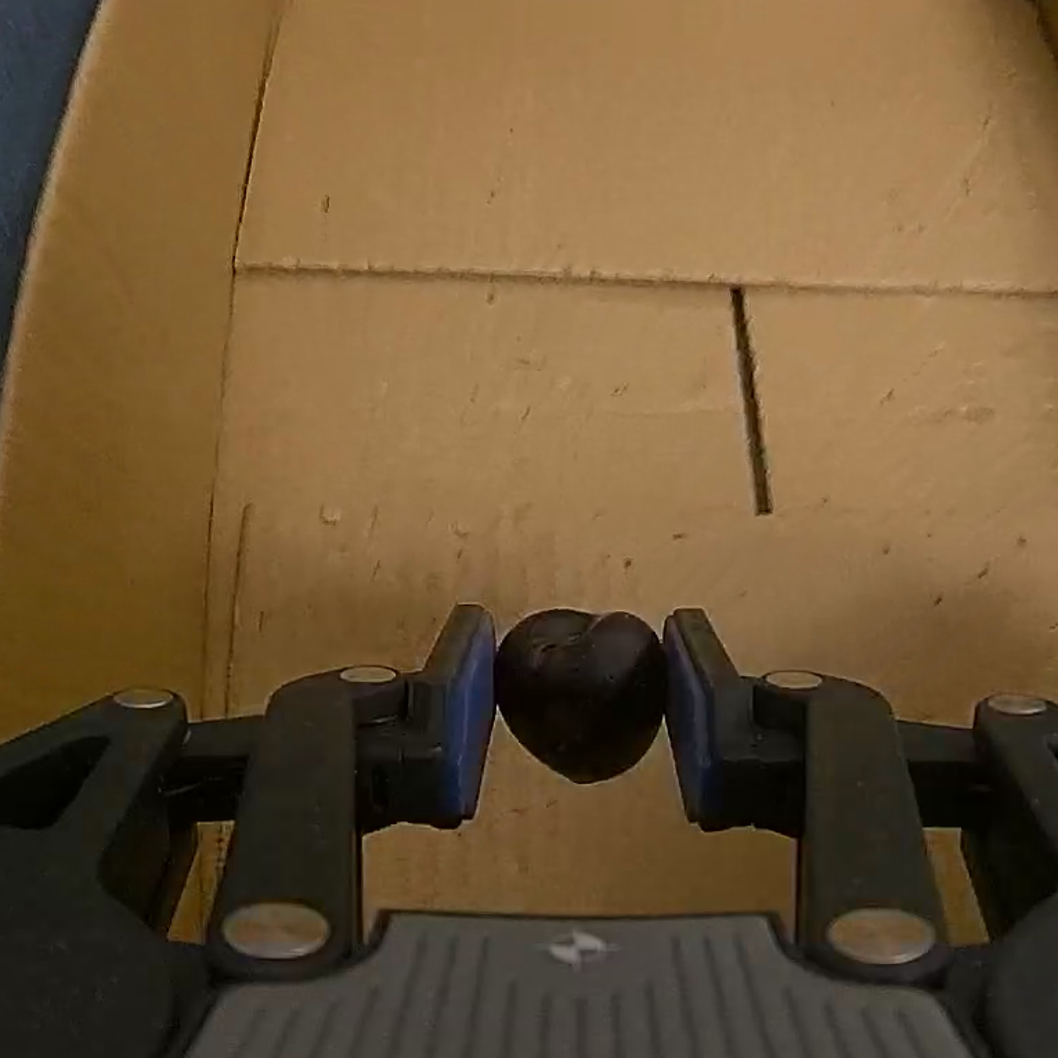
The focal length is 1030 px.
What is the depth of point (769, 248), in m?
0.284
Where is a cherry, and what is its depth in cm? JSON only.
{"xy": [582, 696], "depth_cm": 13.9}
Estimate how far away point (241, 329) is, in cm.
25.8
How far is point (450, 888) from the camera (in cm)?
20.6
